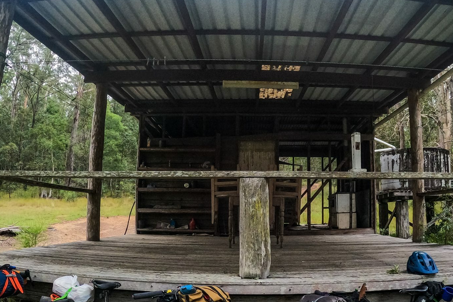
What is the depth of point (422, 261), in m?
3.838
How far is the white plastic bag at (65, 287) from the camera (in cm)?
335.7
